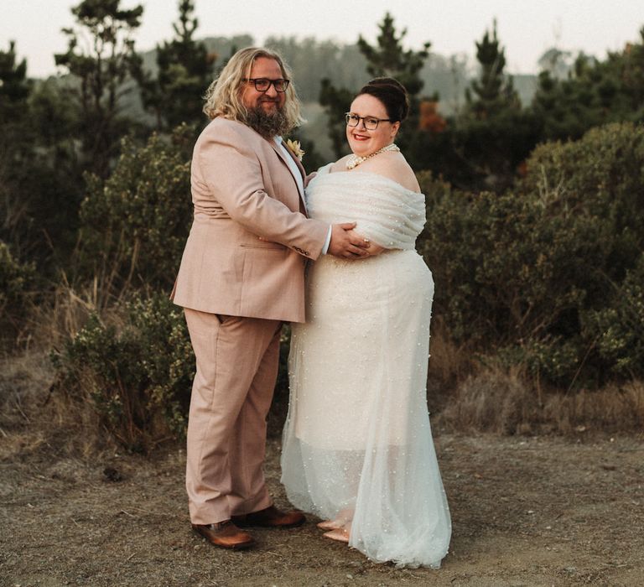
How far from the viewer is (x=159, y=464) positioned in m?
5.53

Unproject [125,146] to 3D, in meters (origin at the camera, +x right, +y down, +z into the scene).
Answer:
(-1.92, -1.44, 8.66)

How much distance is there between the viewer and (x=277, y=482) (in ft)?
17.3

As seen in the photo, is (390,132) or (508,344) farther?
(508,344)

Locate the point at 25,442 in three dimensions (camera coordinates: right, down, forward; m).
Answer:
(-1.90, 0.95, 5.68)

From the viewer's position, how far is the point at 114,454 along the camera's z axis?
563cm

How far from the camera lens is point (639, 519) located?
183 inches

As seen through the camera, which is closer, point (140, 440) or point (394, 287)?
point (394, 287)

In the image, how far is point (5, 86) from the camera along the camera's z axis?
13406 millimetres

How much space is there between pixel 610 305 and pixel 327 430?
397 centimetres

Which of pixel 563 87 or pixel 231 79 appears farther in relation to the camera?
pixel 563 87

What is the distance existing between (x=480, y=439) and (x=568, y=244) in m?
2.03

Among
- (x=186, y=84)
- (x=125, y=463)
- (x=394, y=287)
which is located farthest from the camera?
(x=186, y=84)

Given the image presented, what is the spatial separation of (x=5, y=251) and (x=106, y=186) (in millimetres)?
1116

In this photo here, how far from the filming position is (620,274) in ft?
25.6

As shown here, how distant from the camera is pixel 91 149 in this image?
507 inches

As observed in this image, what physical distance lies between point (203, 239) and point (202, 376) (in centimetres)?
64

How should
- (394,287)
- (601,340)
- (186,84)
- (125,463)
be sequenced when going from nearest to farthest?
(394,287), (125,463), (601,340), (186,84)

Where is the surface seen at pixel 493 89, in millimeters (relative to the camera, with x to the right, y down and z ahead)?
(3462, -4123, 17922)

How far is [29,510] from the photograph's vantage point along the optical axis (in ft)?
15.5

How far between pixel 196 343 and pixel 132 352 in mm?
1984

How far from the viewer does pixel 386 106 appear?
401 cm

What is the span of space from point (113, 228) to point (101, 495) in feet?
12.6
